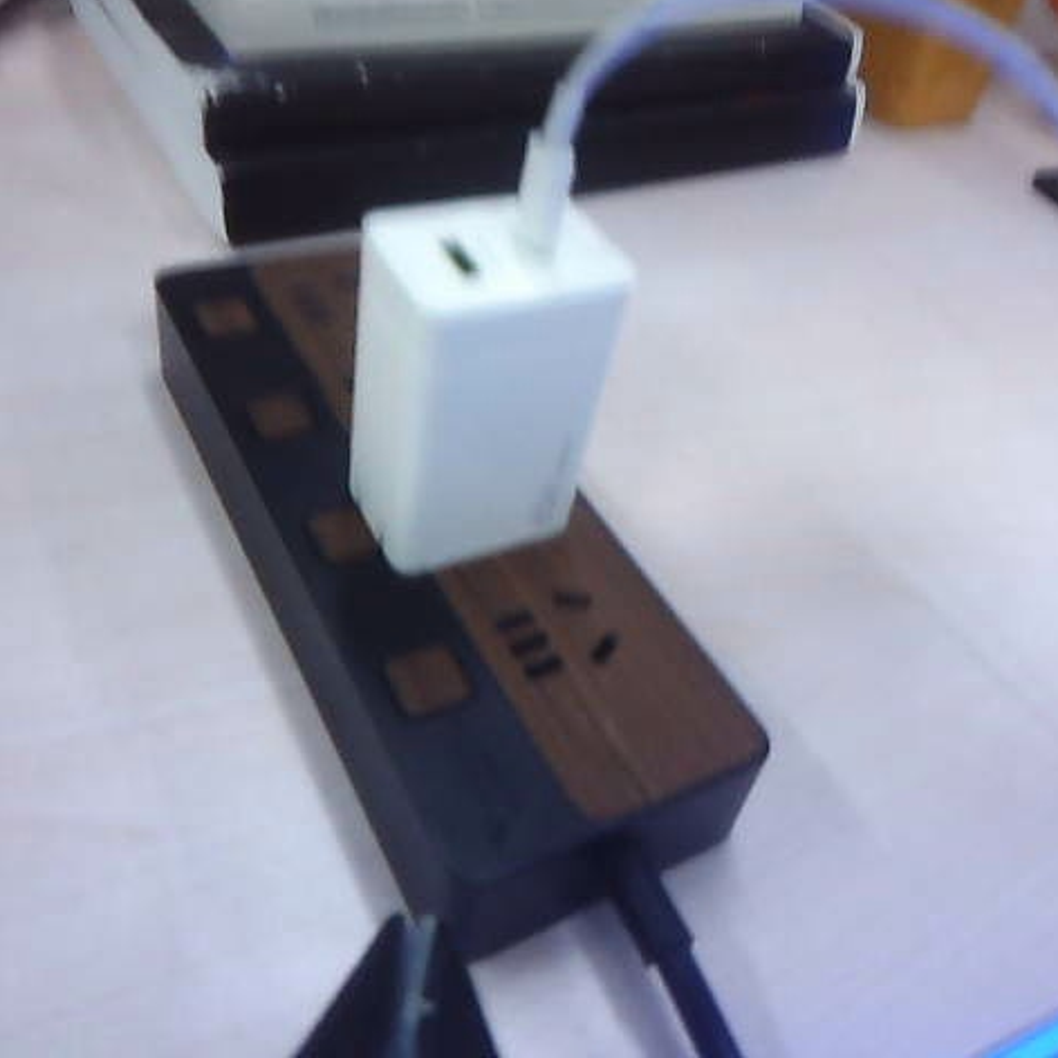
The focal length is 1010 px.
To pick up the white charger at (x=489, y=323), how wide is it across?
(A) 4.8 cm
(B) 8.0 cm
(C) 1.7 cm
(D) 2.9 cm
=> A
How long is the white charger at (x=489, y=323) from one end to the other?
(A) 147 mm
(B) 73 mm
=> B
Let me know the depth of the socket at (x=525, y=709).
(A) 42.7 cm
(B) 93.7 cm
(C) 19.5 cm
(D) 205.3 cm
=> C
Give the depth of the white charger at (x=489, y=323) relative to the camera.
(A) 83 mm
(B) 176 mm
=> B
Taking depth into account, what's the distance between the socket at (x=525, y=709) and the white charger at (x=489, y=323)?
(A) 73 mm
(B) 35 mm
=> A
